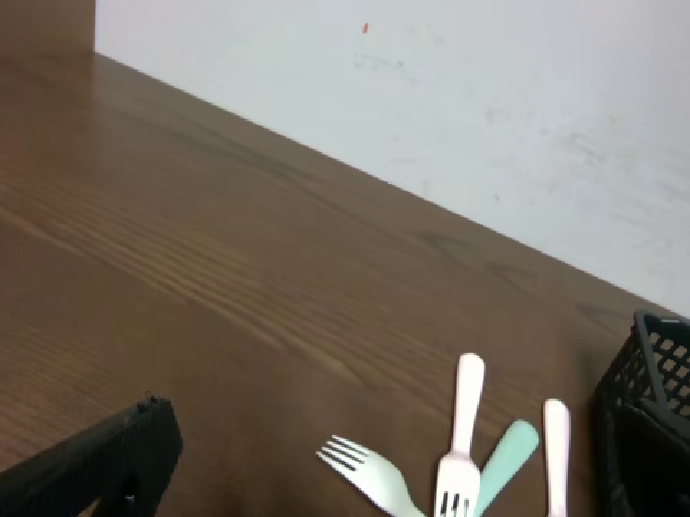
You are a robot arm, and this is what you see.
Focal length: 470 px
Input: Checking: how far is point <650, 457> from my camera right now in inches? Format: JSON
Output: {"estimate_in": 3.0}
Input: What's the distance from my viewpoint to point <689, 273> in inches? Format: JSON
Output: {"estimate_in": 21.1}
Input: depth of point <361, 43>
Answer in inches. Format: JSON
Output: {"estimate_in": 21.5}
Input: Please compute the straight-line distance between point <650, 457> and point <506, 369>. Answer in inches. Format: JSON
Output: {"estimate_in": 13.2}
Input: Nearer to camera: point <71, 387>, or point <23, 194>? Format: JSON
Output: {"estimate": "point <71, 387>"}
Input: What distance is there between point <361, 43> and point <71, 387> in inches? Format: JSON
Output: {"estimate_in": 18.0}
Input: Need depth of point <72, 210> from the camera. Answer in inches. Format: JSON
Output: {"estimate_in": 15.5}
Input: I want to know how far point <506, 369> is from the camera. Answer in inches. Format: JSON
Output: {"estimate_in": 15.5}
